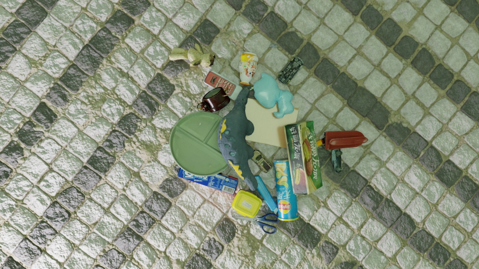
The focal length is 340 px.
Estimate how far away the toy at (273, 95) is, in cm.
119.1
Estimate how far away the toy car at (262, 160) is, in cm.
120.9
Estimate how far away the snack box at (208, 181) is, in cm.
119.3
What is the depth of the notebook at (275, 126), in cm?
121.6
